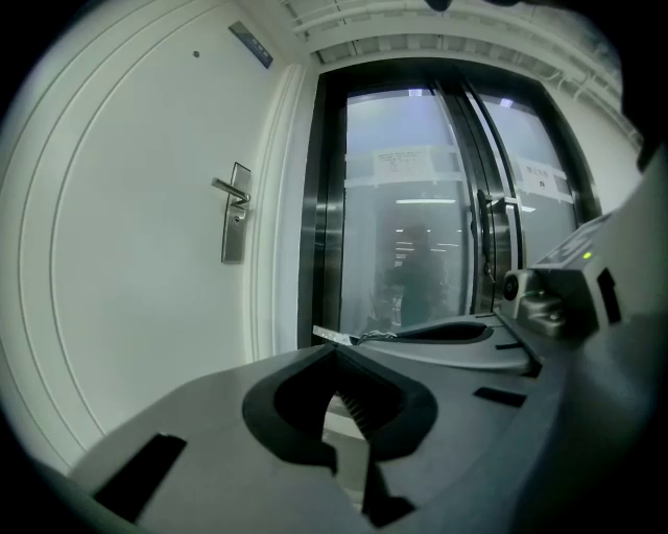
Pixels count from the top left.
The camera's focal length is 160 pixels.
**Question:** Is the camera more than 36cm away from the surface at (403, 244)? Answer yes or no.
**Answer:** yes

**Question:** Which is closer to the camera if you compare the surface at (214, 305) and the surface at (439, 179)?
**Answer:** surface at (214, 305)

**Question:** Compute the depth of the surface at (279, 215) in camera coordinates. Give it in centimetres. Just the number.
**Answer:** 57.6

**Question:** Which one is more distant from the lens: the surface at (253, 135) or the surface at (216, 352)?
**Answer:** surface at (253, 135)

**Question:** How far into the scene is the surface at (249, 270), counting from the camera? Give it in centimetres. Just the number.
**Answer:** 49.5

